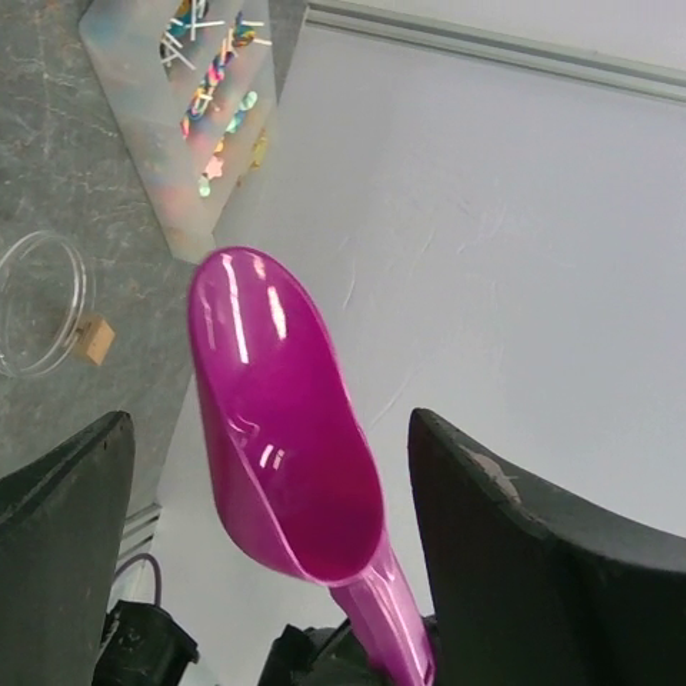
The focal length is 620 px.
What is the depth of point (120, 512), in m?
0.132
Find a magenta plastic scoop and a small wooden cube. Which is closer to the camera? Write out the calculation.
Magenta plastic scoop: pixel (289, 453), depth ≈ 20.3 cm
Small wooden cube: pixel (95, 329), depth ≈ 47.3 cm
Depths: 20.3 < 47.3
Closer to the camera: magenta plastic scoop
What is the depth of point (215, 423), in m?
0.180
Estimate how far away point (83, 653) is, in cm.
10.7
